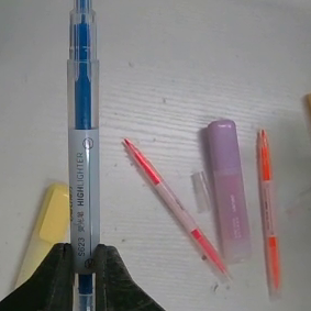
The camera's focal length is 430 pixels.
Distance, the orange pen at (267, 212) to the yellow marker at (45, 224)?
18.8cm
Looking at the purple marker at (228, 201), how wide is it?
2.3cm
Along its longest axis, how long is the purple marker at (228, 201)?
11.9cm
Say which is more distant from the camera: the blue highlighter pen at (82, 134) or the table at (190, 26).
the table
